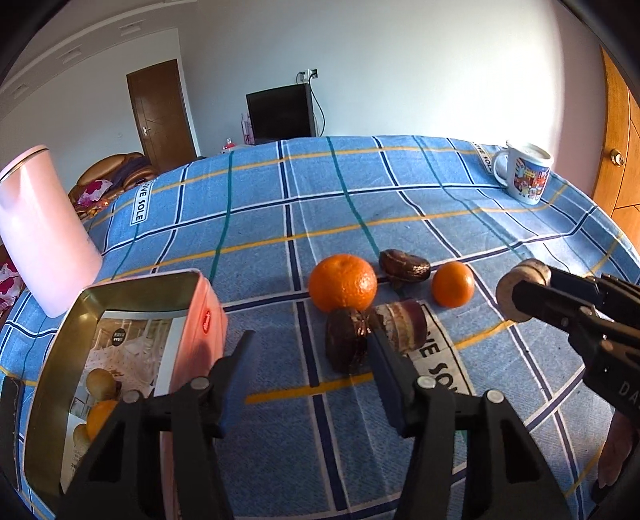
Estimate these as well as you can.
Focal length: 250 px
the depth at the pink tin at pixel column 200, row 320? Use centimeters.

13.1 cm

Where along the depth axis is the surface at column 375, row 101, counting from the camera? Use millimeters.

1082 mm

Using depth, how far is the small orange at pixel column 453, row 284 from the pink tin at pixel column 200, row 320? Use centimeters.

16.7 cm

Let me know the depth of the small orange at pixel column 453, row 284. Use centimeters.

15.2 cm

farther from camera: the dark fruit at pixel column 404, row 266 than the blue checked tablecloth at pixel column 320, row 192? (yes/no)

no

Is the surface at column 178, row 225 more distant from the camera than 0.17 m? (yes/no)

yes

